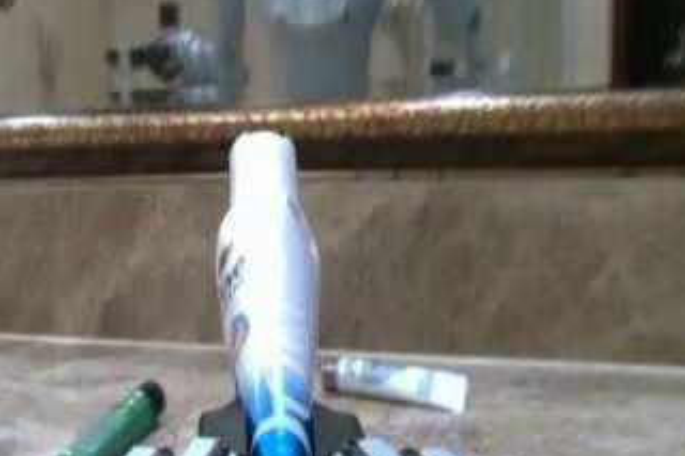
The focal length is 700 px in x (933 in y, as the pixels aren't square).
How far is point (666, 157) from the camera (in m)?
0.569
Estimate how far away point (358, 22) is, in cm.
141.3
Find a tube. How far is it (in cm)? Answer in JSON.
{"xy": [268, 294], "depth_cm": 21.7}
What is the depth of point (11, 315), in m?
0.753
